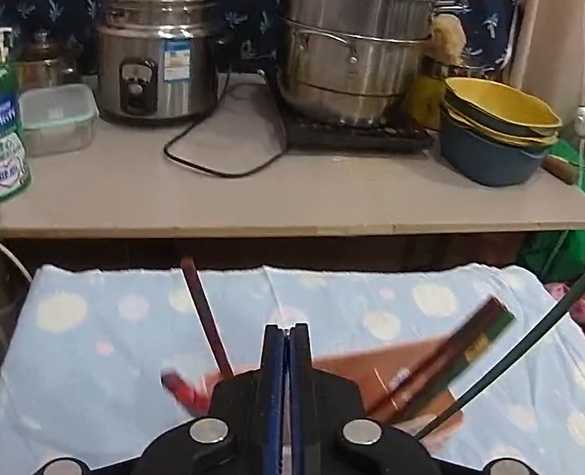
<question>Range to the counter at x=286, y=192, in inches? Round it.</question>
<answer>28 inches</answer>
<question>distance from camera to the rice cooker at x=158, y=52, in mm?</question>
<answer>749 millimeters</answer>
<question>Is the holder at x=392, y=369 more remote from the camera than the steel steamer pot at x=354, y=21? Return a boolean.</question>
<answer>false</answer>
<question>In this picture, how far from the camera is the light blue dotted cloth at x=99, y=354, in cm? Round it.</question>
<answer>44 centimeters</answer>
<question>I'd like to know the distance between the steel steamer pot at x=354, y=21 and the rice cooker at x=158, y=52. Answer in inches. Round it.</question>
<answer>13 inches</answer>
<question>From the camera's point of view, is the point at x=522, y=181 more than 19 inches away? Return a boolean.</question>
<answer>true</answer>
